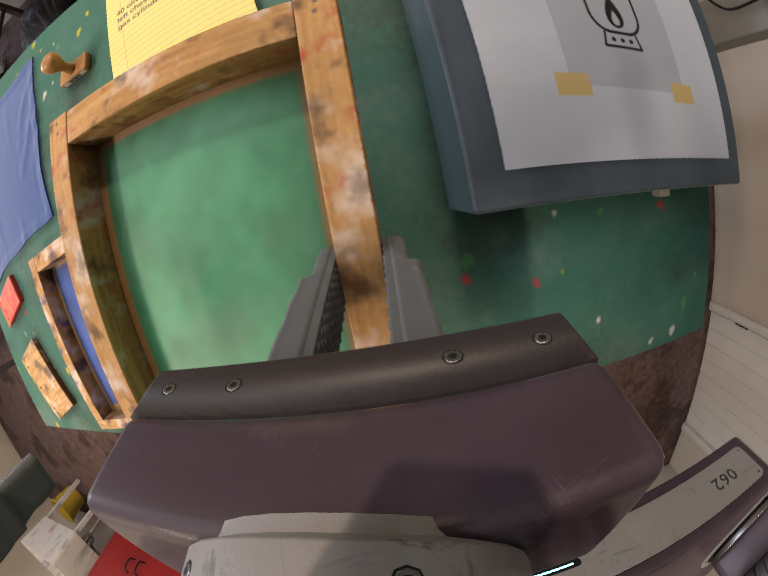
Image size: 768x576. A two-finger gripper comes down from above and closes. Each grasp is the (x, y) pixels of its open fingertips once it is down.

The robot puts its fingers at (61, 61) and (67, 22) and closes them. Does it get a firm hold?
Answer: No

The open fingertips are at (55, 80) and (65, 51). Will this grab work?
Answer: Yes

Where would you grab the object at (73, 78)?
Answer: [[45, 77], [74, 50]]

